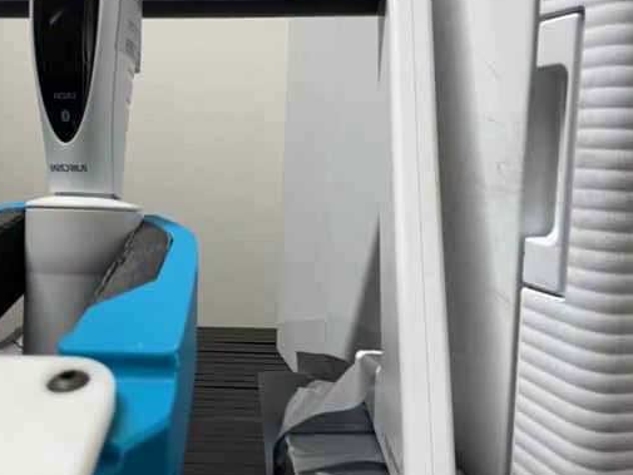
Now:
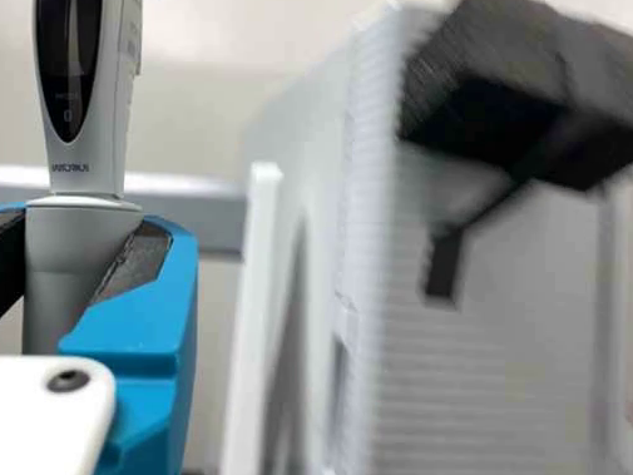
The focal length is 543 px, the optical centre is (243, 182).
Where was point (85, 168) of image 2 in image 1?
moved
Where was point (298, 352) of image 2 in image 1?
[452, 124]
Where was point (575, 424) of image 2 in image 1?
out of view
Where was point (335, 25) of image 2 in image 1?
out of view
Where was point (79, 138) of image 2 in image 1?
moved
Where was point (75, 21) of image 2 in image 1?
moved
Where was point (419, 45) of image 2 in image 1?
out of view
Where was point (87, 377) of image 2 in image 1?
on the gripper
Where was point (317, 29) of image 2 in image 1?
out of view
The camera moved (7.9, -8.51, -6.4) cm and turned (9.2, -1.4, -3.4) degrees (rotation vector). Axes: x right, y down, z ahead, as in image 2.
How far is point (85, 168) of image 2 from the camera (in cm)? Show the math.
In image 1: it moved, so can't triangulate
Estimated depth ≈ 12.4 cm
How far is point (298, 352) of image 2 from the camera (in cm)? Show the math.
In image 1: (452, 124)
Lens distortion: small
Without the rotation = (452, 124) rotated by (-9.2, 1.4, 3.4) degrees = (467, 224)
Shift in x = 467 - 298 = 169 px
Pixels from centre = 467 - 243 = 224 px
Depth = (focal length × move right - pixels from centre × move ahead) / shift = (543 × 7.9 - 224 × (-6.4)) / 169 = (4289.7 - (-1433.6)) / 169 = 5723.3 / 169 = 33.9 cm
